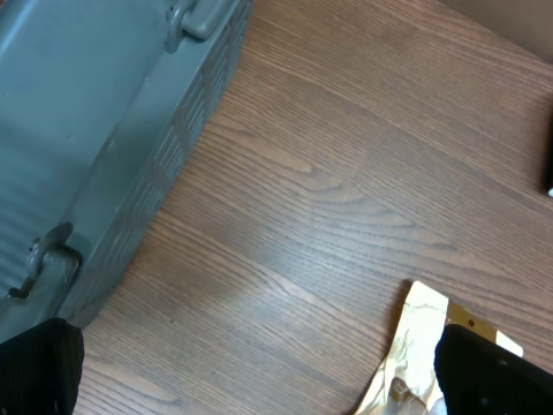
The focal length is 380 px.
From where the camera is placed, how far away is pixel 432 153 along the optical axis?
44.0cm

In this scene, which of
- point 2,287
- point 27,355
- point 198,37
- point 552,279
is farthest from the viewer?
point 552,279

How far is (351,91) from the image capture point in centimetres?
43.6

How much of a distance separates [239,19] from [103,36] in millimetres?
211

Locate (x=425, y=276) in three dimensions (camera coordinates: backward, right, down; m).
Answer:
(-0.426, 0.166, 0.077)

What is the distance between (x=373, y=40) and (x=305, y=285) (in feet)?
0.966

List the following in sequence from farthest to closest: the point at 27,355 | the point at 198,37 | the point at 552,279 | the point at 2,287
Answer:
the point at 552,279 → the point at 2,287 → the point at 198,37 → the point at 27,355

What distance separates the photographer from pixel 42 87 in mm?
387

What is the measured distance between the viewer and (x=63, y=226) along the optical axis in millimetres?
204

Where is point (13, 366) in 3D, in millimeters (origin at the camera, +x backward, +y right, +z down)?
(-70, -52, 31)

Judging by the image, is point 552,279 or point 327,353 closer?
point 327,353

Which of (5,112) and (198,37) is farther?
(5,112)

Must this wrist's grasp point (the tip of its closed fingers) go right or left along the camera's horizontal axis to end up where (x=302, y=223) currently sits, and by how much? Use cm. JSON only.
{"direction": "right", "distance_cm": 3.4}

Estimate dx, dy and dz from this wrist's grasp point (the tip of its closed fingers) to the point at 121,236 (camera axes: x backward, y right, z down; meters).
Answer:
(-0.171, -0.107, -0.013)

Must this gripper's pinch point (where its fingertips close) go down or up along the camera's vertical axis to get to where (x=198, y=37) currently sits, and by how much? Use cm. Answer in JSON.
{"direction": "up", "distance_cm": 14.0}

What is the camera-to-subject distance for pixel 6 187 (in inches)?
14.66

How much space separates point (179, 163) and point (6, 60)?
0.232 meters

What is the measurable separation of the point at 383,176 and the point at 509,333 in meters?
0.226

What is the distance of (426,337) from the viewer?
389mm

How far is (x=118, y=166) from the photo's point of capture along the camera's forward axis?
0.216 meters

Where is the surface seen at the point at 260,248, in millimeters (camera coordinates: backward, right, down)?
(-407, -17, 44)

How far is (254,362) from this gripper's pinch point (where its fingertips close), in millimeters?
328

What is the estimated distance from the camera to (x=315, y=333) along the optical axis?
40.6cm

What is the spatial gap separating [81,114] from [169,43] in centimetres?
22.1

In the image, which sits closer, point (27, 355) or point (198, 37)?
point (27, 355)

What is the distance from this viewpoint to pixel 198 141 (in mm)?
409

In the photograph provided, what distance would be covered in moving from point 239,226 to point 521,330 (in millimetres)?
339
